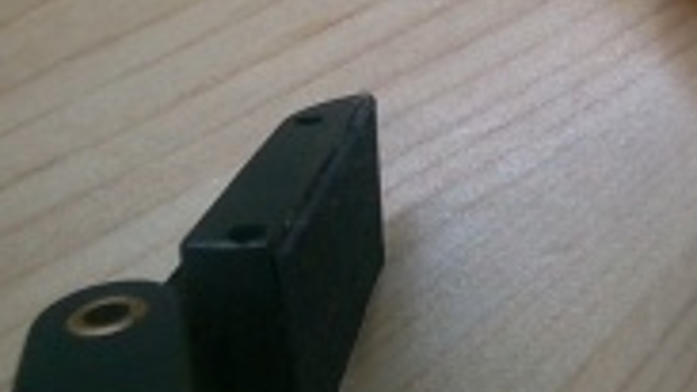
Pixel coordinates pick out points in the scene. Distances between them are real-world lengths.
* **d(point [260, 1], point [112, 9]):** 23 millimeters.
* **point [260, 1] z distance from camera:** 132 millimeters.
* **point [344, 207] z distance from camera:** 83 millimeters.
* **point [504, 253] depth (from camera):** 107 millimeters.
* **camera-to-point [531, 317] distance:** 103 millimeters.
* **point [112, 9] z-depth:** 136 millimeters.
* **point [504, 253] → point [531, 317] length:** 9 millimeters.
